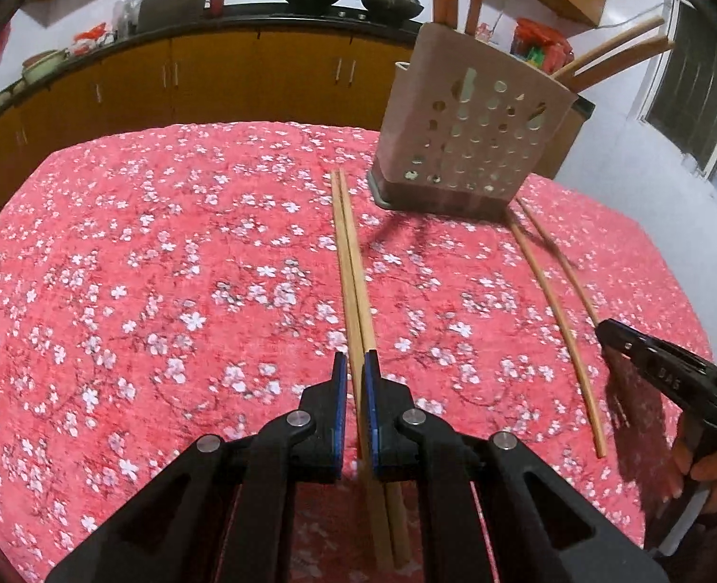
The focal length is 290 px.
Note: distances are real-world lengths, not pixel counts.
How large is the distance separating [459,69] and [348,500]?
228mm

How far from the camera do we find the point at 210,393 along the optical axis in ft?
0.369

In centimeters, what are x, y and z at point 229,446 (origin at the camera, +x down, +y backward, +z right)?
(4.3, -6.7, -3.5)

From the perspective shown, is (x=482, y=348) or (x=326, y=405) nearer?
(x=326, y=405)

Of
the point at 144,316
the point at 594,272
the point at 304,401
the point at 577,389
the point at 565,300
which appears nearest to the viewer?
the point at 304,401

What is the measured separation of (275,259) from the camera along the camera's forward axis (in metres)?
0.166

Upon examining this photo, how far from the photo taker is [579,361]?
0.527 ft

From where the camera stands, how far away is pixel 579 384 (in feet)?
0.500

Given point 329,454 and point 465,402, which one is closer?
point 329,454

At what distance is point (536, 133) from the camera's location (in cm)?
17.1

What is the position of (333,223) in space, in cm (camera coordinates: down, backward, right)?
(-4.6, -19.5, -1.7)

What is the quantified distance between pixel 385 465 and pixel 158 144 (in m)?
0.334

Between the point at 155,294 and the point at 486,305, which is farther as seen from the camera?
the point at 486,305

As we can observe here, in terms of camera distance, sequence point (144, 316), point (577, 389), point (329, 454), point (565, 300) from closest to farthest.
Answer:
point (329, 454) < point (144, 316) < point (577, 389) < point (565, 300)

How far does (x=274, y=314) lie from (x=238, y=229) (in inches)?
2.74

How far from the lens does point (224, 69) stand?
84.5 centimetres

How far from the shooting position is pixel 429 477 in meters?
0.056

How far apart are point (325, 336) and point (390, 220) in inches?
4.26

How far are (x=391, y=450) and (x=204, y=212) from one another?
186 mm

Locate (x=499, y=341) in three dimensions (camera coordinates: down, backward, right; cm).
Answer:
(3.0, -16.2, 8.5)

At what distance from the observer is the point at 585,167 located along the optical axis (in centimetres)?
134.4

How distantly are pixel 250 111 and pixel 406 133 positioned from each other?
1214 mm

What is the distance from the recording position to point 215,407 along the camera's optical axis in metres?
0.109
